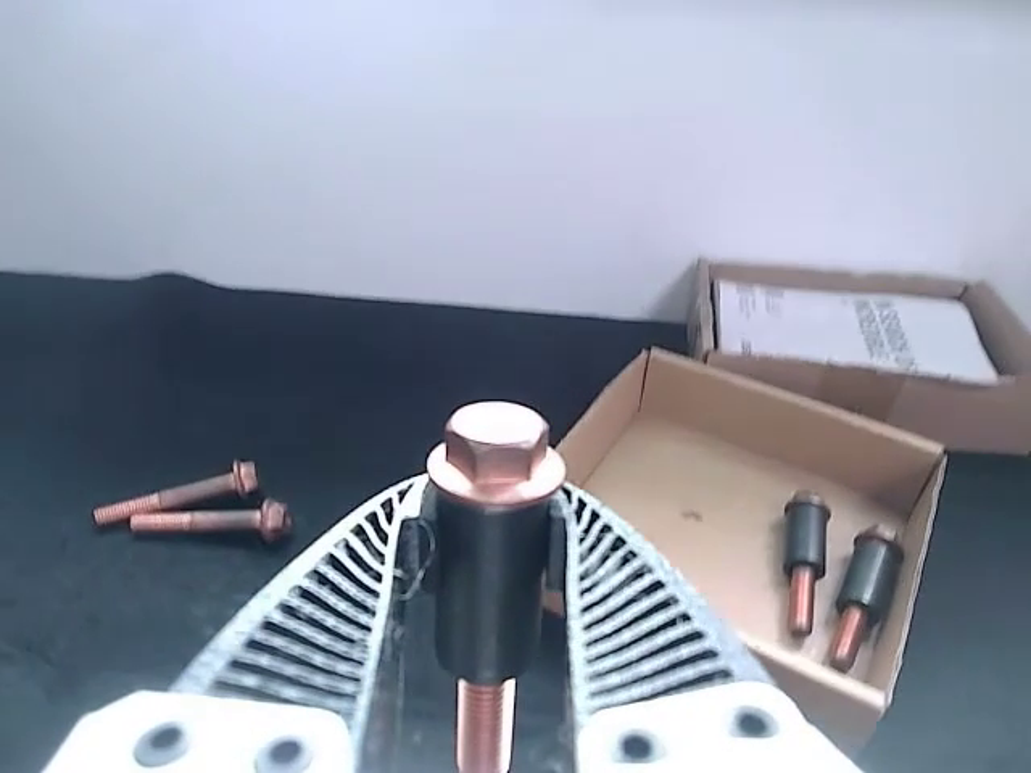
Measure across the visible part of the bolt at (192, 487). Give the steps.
Real size: about 8.8 cm
Opposite edges: (95, 509), (256, 474)
Size in the image = sqrt((256 - 95)^2 + (509 - 474)^2) = 165 px
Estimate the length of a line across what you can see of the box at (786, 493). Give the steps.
Real size: about 17.7 cm
Opposite edges: (645, 352), (909, 617)
Size in the image = sqrt((909 - 645)^2 + (617 - 352)^2) = 374 px
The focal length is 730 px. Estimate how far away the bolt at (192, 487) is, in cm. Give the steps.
Depth = focal length * real size / size in the image = 730 * 8.8 / 165 = 38.9 cm
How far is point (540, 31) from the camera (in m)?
0.40
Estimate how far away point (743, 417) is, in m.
0.39
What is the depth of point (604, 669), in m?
0.09
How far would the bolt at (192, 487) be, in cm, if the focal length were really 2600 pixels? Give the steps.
Depth = focal length * real size / size in the image = 2600 * 8.8 / 165 = 138.7 cm
